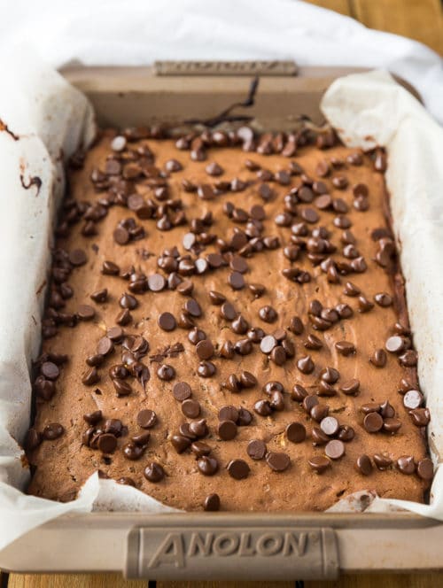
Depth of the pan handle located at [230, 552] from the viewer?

I'd say 593 millimetres.

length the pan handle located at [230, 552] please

I'd put the pan handle located at [230, 552] at 111 millimetres.

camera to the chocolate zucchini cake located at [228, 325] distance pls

708 millimetres from the camera.

